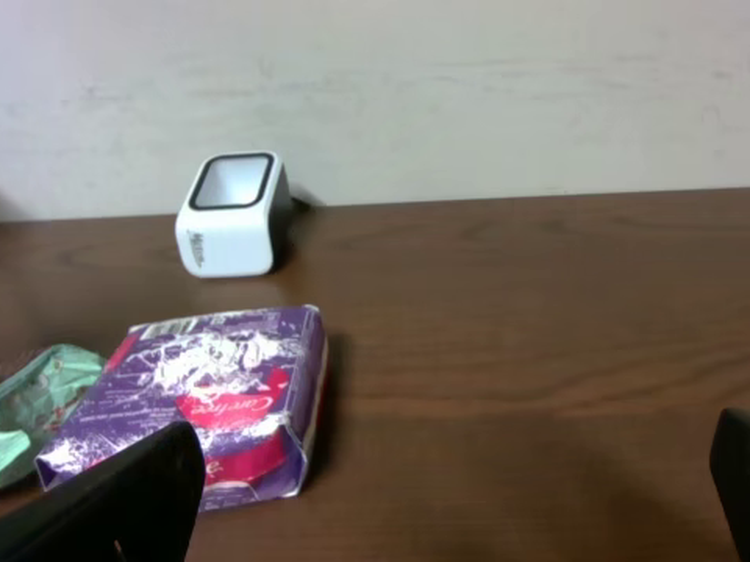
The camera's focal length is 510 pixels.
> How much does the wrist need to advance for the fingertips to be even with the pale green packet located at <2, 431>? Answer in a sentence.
Along the gripper's pointing direction, the pale green packet located at <2, 431> lies ahead of the fingertips by 141 mm.
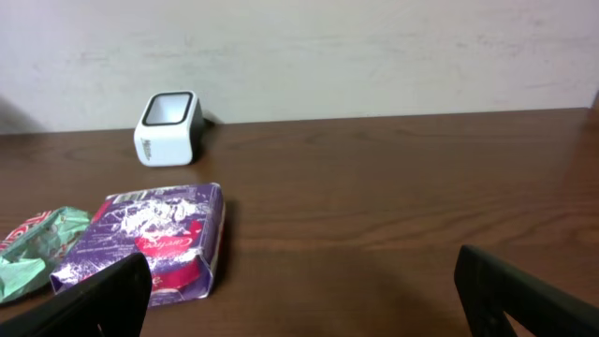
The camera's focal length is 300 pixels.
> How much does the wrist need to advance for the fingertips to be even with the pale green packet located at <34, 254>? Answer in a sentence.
Along the gripper's pointing direction, the pale green packet located at <34, 254> lies ahead of the fingertips by 149 mm.
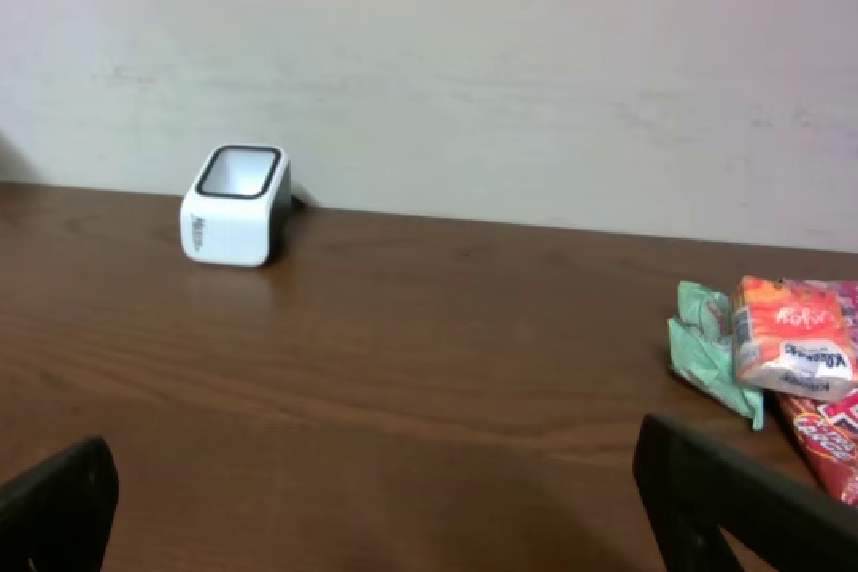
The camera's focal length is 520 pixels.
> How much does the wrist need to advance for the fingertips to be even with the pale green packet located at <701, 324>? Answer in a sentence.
Along the gripper's pointing direction, the pale green packet located at <701, 324> lies ahead of the fingertips by 260 mm.
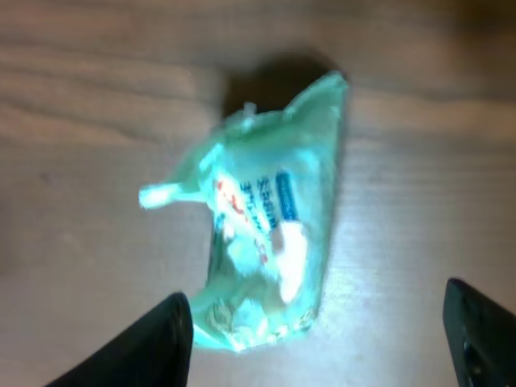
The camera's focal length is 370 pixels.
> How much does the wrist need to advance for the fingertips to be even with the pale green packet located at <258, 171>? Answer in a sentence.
Along the gripper's pointing direction, the pale green packet located at <258, 171> lies ahead of the fingertips by 44 mm.
